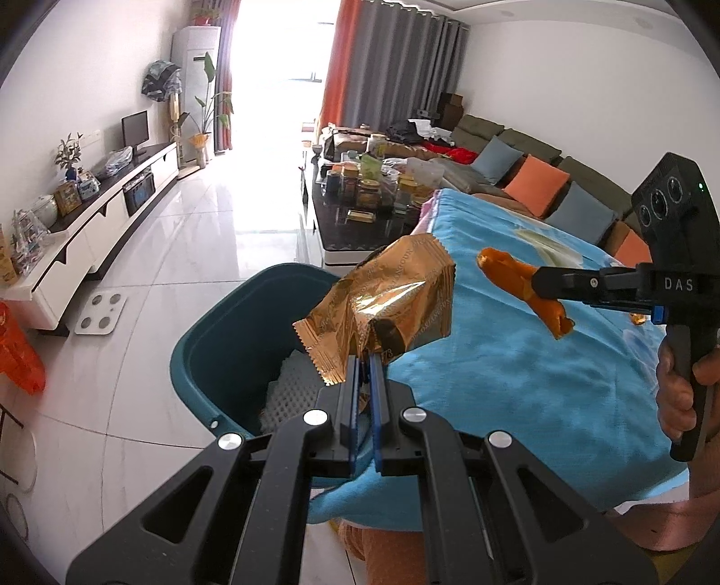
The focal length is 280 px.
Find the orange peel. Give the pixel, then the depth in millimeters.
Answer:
(522, 281), 155 millimeters

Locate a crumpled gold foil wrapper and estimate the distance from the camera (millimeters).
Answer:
(387, 302), 131 millimeters

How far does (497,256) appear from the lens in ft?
0.498

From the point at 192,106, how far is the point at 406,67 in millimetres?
2649

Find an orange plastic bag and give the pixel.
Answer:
[18,356]

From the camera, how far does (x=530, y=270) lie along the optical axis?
15.5 centimetres

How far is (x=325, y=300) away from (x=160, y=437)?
900 mm

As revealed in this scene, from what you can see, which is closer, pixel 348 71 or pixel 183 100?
pixel 183 100

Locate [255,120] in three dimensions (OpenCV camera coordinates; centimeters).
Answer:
(-142.3, -226.3, 298.2)

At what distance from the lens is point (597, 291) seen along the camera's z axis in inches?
5.05

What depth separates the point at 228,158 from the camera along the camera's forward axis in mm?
2725

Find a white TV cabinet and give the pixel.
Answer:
(113, 212)

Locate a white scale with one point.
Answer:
(100, 314)

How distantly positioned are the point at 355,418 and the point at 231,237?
1.688 m

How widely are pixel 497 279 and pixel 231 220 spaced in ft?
6.131

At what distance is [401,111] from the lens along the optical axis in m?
3.138

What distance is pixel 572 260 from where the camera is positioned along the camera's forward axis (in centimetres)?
35.8

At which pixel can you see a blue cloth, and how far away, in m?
(518, 369), 0.171 m

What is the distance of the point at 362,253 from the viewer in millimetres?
863

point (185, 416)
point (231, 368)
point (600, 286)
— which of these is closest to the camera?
point (600, 286)

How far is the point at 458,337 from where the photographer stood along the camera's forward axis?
18.7 centimetres

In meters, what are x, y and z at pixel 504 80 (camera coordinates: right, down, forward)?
(1.593, -2.365, 2.130)

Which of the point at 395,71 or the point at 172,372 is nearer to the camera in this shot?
the point at 172,372
